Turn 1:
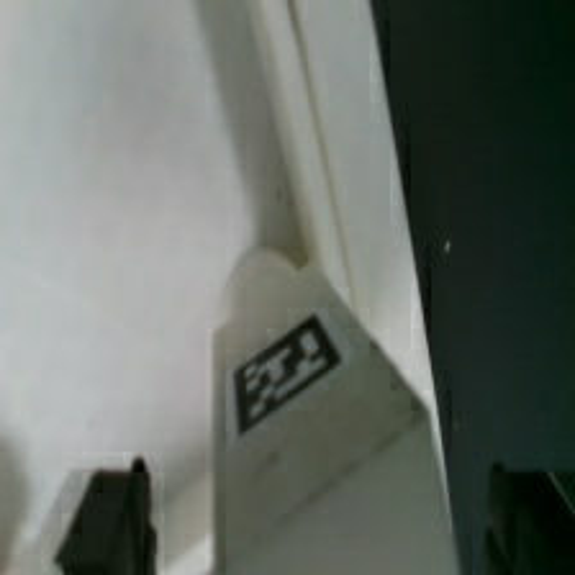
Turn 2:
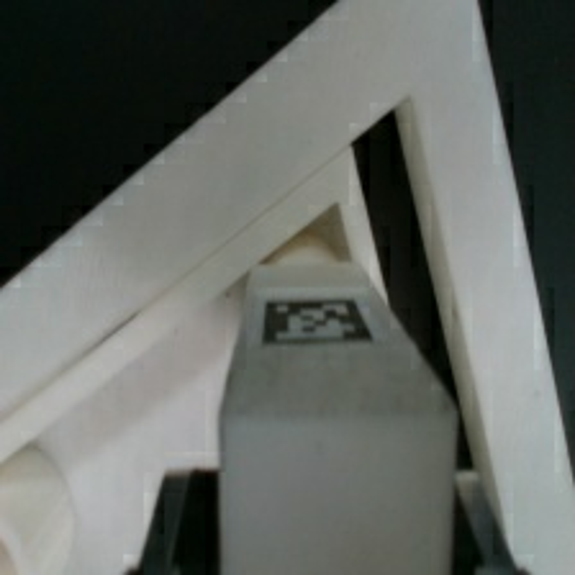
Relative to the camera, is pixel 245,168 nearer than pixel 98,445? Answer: yes
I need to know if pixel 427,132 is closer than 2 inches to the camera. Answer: no
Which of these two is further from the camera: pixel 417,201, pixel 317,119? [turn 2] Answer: pixel 417,201
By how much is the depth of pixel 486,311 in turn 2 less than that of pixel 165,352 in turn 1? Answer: 1.0 inches
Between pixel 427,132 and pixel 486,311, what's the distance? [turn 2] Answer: 1.3 inches
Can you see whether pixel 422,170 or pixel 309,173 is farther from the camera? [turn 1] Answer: pixel 422,170
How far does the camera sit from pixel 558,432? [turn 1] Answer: 7.2 inches
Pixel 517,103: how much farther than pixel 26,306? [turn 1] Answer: 1.3 inches
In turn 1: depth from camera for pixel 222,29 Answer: 5.2 inches
